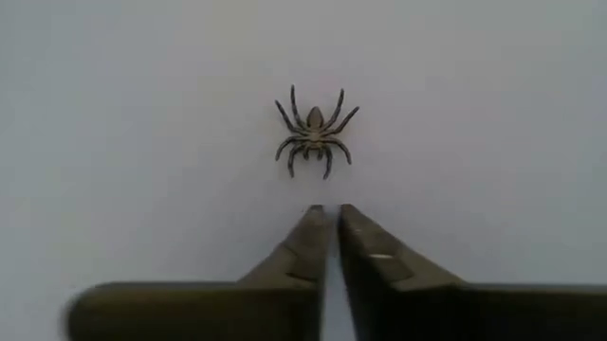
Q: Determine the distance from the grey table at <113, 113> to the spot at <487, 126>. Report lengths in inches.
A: Straight line: 6in.
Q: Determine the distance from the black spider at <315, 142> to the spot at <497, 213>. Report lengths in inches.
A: Straight line: 3in.
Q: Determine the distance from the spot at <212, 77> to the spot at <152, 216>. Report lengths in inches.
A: Straight line: 2in.
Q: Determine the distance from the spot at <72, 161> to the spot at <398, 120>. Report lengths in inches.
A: Straight line: 5in.
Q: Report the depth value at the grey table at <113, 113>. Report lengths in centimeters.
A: It's roughly 12cm from the lens.
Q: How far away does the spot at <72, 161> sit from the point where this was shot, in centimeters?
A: Looks like 11cm.
